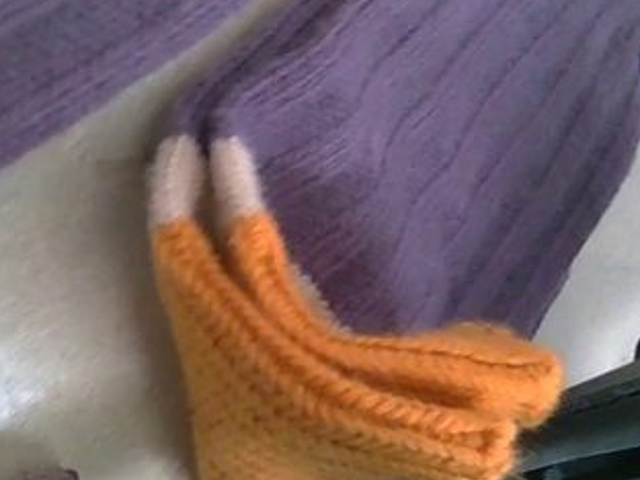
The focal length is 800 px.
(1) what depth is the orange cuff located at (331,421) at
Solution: approx. 84 millimeters
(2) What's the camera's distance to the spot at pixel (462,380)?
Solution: approx. 87 millimeters
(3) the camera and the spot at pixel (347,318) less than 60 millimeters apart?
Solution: no
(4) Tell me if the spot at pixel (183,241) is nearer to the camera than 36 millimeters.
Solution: no
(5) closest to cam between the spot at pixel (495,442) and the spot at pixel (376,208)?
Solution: the spot at pixel (495,442)
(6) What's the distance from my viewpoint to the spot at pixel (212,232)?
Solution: approx. 91 millimeters
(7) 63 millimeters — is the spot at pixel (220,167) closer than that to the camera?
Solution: no
